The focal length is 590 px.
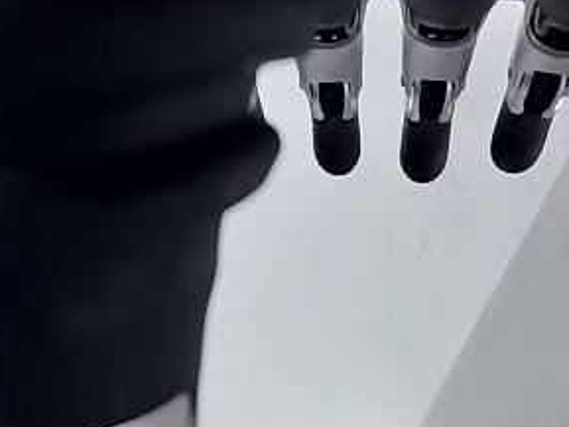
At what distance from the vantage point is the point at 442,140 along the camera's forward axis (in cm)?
18.9

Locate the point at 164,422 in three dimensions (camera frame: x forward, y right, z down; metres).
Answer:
(0.064, -0.013, 0.023)

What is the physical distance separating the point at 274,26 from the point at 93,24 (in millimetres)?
18

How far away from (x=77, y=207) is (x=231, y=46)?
1.9cm

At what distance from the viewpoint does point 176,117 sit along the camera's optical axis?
5.5 centimetres

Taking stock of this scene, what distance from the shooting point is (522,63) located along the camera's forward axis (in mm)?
148

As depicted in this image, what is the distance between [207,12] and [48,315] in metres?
0.030

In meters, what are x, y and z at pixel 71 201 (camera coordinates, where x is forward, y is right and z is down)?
(0.052, -0.018, -0.001)

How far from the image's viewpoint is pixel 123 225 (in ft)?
0.177

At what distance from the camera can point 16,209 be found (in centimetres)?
5.1

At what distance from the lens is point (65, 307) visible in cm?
5.5

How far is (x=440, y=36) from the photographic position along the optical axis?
14.8cm

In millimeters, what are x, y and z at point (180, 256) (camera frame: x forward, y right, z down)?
(59, -10, 4)

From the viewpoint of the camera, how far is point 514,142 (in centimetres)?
17.4

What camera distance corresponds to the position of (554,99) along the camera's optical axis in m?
0.155

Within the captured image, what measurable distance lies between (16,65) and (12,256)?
0.051ft
